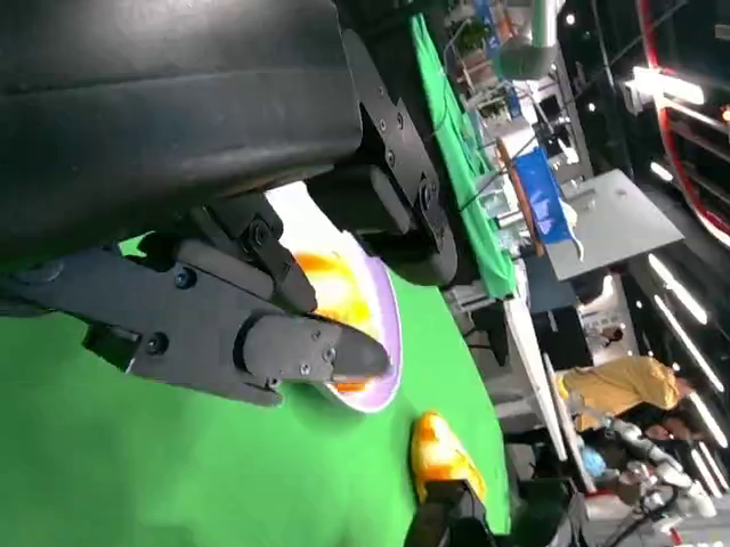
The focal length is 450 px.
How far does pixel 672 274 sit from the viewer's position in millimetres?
5387

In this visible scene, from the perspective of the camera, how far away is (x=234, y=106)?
6.9cm

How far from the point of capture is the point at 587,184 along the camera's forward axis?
5.410ft

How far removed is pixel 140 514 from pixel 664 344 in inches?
242.21

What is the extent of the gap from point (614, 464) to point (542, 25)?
2.32 metres

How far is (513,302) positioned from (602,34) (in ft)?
18.64

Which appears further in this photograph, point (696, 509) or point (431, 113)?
point (696, 509)

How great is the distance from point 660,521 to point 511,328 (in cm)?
176.5

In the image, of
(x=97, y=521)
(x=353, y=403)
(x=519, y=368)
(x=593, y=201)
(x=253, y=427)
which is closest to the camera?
(x=97, y=521)

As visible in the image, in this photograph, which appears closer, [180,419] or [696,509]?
[180,419]

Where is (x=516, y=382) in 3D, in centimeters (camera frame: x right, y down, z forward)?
(42.6, 31.7, 132.1)

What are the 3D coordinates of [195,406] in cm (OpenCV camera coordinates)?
(-8.0, 6.0, 20.4)

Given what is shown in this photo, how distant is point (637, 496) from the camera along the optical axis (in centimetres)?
232.5

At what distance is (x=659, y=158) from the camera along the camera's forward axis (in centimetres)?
571.4

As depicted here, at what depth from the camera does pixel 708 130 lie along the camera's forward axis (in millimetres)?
4739

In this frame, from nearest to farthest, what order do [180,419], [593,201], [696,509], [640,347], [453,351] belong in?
[180,419]
[453,351]
[593,201]
[696,509]
[640,347]

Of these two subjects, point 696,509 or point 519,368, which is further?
point 696,509

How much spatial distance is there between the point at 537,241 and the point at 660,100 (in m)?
5.14

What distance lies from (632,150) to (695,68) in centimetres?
136.4

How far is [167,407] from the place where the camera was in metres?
0.19

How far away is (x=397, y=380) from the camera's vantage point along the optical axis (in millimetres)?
371

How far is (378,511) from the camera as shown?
0.32 metres

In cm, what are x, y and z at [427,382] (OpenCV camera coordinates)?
(6.5, 12.5, 52.5)
